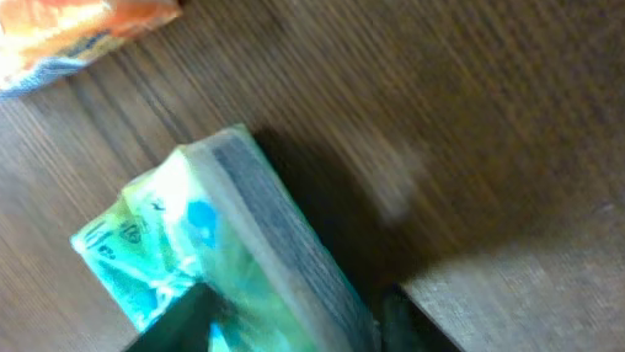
The gripper is lined up with the packet seen at (21, 6) once it moves 6cm left and 7cm up.
